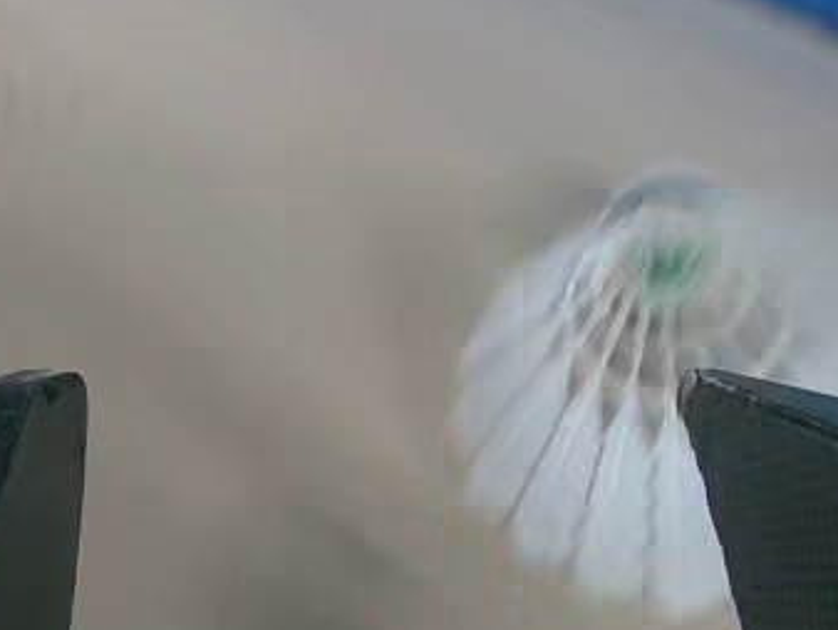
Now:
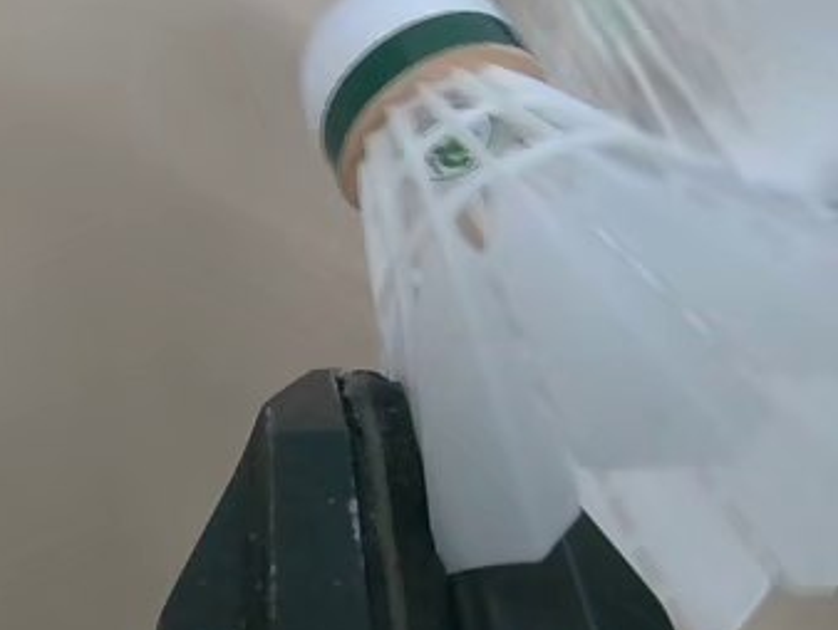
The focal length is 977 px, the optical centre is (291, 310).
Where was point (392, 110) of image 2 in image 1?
moved
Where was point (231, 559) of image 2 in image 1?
on the gripper
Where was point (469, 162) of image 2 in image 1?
moved
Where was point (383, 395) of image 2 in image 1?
on the gripper
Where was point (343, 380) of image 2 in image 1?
on the gripper
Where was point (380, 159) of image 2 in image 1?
moved
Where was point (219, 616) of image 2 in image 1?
on the gripper
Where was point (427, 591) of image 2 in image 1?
on the gripper
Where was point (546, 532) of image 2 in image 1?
moved
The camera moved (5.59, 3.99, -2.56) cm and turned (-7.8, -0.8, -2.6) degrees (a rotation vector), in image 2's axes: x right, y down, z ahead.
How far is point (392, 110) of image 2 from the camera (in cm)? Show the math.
Match in image 1: it moved, so can't triangulate
Depth: about 9.6 cm
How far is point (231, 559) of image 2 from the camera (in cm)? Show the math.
Match in image 1: it moves with the camera, so can't triangulate
Depth: about 6.5 cm
